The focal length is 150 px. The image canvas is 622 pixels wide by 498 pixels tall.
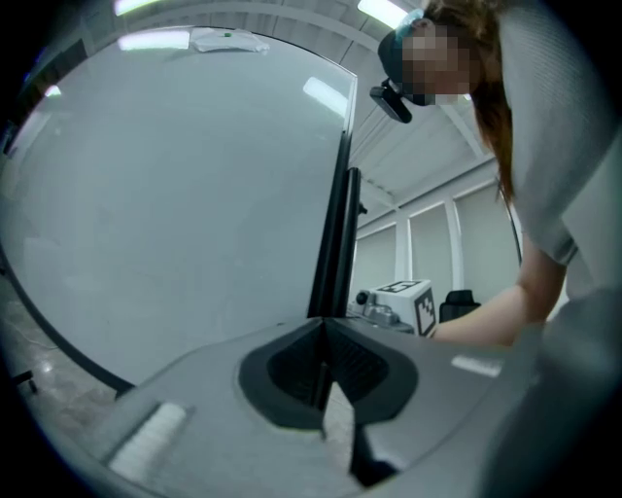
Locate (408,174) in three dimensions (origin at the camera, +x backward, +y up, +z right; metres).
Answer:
(-1.910, 1.105, 1.432)

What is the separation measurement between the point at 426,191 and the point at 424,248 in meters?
0.902

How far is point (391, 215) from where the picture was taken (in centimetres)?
273.5

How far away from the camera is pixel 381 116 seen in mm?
1213

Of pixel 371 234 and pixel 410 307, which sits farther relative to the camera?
pixel 371 234

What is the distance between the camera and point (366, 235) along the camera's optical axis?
11.156 ft

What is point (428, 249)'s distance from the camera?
1.928 m

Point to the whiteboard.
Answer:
(175,194)

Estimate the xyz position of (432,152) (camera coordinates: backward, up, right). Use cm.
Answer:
(-141.6, 123.5, 153.8)

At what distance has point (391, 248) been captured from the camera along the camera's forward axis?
2.630 metres

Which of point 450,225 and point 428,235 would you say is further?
point 428,235

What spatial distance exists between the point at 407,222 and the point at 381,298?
2713mm

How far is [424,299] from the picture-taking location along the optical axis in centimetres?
13.3

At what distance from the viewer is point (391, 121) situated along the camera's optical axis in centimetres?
123.5

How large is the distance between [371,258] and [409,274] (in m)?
1.035

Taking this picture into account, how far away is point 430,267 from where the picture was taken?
182.4cm

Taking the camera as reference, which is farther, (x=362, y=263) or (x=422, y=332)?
(x=362, y=263)

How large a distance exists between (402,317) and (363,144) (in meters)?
2.125
